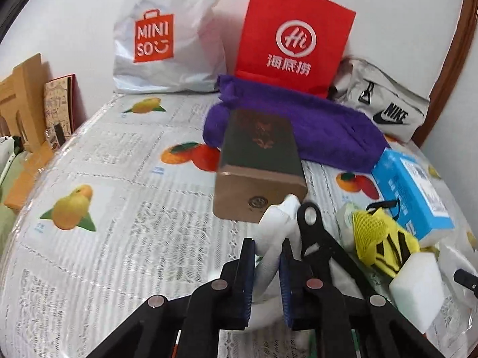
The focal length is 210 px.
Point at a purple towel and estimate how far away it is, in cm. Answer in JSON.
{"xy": [299, 123], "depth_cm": 37.4}
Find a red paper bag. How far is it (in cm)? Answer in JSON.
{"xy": [293, 38], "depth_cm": 33.9}
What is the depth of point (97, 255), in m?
0.136
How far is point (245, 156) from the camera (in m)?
0.178
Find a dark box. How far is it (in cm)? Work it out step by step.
Position in the image: (259, 167)
Edge pixels: (218, 161), (303, 173)
Apparent span = √((303 - 218)² + (173 - 161)²) = 86 px
True span ≈ 7.5 cm
Depth = focal length · true span / apparent span = 210 · 7.5 / 86 = 18.3 cm
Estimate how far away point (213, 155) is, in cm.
26.1
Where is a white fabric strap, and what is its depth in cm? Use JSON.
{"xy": [278, 228], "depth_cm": 12.3}
